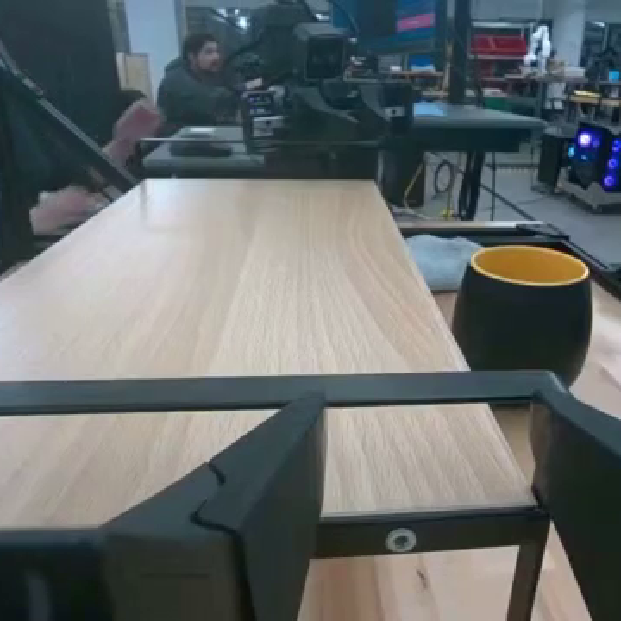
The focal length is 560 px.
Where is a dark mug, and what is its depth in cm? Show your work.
Location: (521, 325)
Endpoints: (457, 300), (590, 323)
Apparent size = sqrt((590 - 457)^2 + (323 - 300)^2) = 135 px
Real size ≈ 9.6 cm
Distance from the camera = focal length * real size / apparent size = 560 * 9.6 / 135 = 39.8 cm
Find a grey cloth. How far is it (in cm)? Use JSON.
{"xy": [440, 256], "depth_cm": 68.8}
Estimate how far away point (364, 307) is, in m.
0.240
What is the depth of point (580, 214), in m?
4.452
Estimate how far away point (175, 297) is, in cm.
24.4
